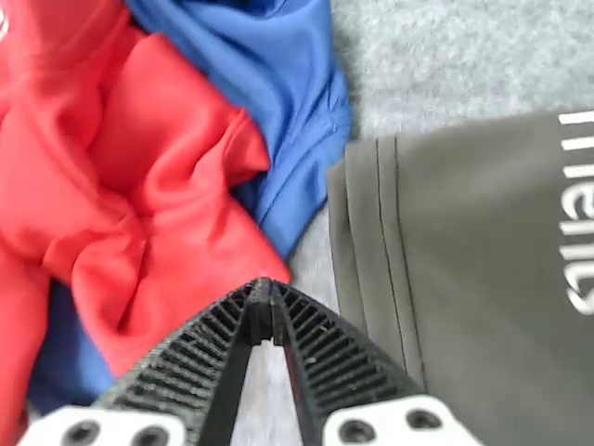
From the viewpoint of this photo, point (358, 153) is one hundred fifty-two millimetres away.
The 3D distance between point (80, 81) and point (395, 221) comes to one hundred twenty millimetres.
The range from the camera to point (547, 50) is one hundred forty-three millimetres.
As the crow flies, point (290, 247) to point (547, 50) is one hundred twelve millimetres.
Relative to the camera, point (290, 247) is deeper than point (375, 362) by seventy-five millimetres.
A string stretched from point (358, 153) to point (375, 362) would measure eighty-three millimetres.
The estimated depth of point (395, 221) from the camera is one hundred fifty-seven millimetres.
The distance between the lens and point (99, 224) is one hundred forty millimetres.
